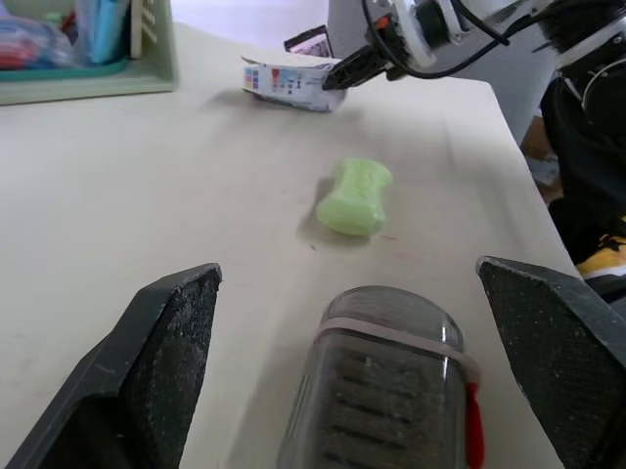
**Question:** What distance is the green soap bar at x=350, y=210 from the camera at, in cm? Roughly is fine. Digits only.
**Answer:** 26

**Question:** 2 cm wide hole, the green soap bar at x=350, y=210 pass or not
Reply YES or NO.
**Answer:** NO

